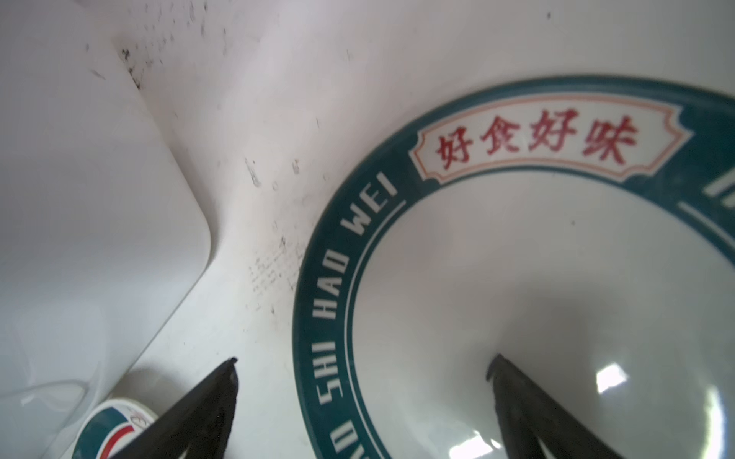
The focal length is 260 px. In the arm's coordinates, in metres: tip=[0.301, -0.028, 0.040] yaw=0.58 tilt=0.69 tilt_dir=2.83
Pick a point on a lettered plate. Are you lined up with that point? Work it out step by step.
Lettered plate: pixel (557, 297)
Going straight down, the gripper lands at: (392, 344)
Gap right in the picture: about 0.063 m
Gap up in the picture: about 0.025 m
Picture right, in the arm's axes = (cos(yaw), sin(yaw)) = (cos(0.58), sin(0.58)) = (0.836, 0.548)
Picture up, in the arm's axes = (-sin(yaw), cos(yaw)) = (-0.548, 0.836)
Move = gap right * picture right + gap up * picture up = 0.063 * (0.836, 0.548) + 0.025 * (-0.548, 0.836) = (0.039, 0.055) m
Target = tip + move = (0.301, -0.028) + (0.039, 0.055) = (0.340, 0.027) m
Length of the move = sqrt(0.039^2 + 0.055^2) = 0.067 m
Lined up (within 0.02 m)? 0.067 >= 0.02, so no
